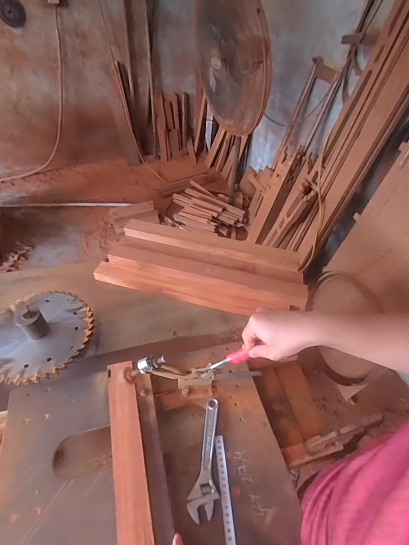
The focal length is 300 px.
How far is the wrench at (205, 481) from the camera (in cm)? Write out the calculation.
Opposite edges: (218, 400), (193, 521)
Real span across the view ~ 22.8 cm
Apparent span = sqrt((218 - 193)**2 + (521 - 400)**2) = 124 px
Depth = focal length * real span / apparent span = 300 * 22.8 / 124 = 55.2 cm
